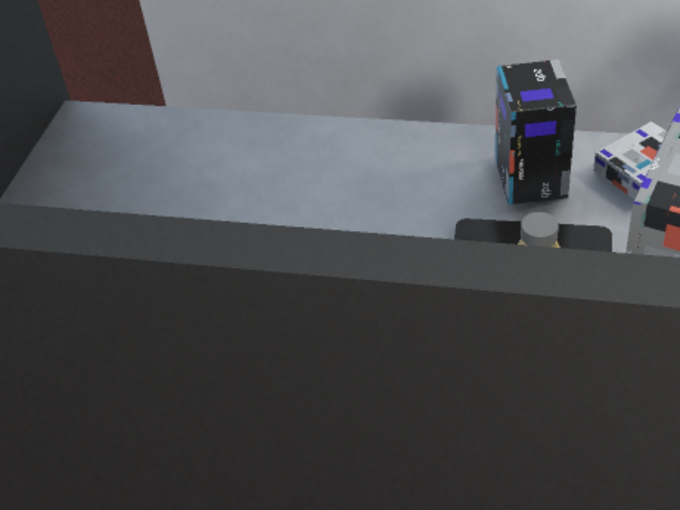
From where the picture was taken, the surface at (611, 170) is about 106.9 cm away.
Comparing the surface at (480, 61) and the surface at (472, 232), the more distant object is the surface at (480, 61).
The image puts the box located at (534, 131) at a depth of 100.4 cm.
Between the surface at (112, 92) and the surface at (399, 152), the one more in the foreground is the surface at (399, 152).
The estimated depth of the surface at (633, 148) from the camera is 107.8 cm.
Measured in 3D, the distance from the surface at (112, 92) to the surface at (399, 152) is 143.9 cm.
